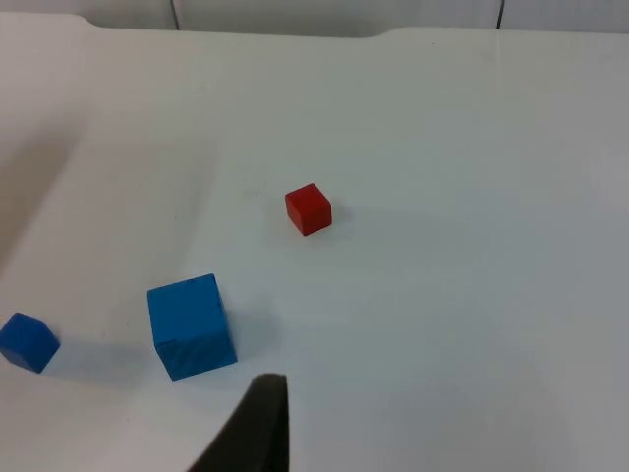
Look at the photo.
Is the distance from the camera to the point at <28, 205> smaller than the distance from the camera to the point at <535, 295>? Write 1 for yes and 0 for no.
0

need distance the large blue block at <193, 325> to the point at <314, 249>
5.6 inches

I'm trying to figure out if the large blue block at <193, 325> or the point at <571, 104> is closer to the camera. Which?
The large blue block at <193, 325>

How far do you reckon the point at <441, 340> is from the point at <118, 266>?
10.7 inches

